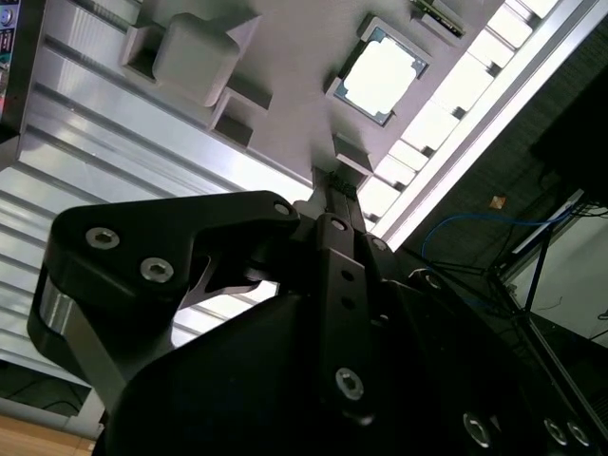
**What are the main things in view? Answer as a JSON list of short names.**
["black robot gripper", "grey plastic fixture", "square chip with a shiny top", "small circuit board stick", "ridged metal surface", "blue cable", "dark floor"]

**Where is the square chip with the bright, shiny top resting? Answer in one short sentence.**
It is resting in a square holder on the grey plastic fixture.

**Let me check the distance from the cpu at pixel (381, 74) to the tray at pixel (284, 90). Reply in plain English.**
Straight-line distance, the cpu at pixel (381, 74) to the tray at pixel (284, 90): 3.0 inches.

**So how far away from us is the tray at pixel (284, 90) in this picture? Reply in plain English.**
The tray at pixel (284, 90) appears at a camera distance of 11.6 inches.

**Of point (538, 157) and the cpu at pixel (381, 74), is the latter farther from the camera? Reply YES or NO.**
NO

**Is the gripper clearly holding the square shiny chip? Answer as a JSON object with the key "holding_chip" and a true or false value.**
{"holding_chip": false}

